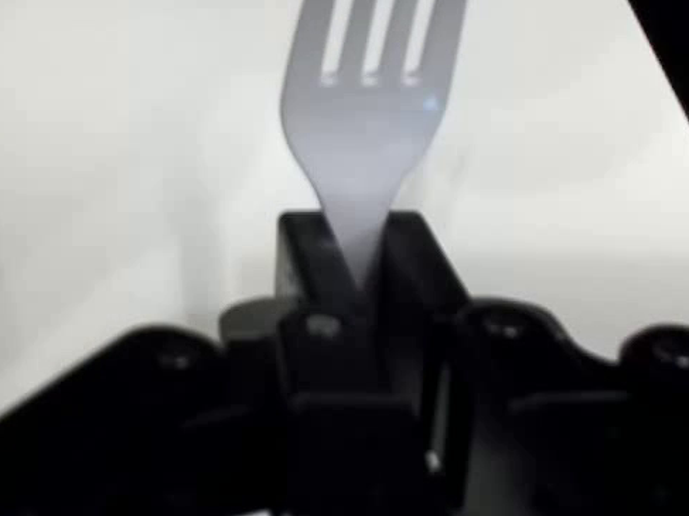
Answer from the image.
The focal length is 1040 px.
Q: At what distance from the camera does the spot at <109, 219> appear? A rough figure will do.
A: 0.33 m
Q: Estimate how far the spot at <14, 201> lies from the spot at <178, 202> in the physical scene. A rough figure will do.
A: 0.05 m
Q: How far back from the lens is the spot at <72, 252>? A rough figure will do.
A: 0.33 m
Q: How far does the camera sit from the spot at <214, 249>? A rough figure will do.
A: 0.33 m
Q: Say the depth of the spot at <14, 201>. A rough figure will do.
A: 0.32 m
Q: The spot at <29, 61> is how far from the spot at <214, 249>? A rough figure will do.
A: 0.09 m
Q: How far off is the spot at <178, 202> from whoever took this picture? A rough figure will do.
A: 0.33 m
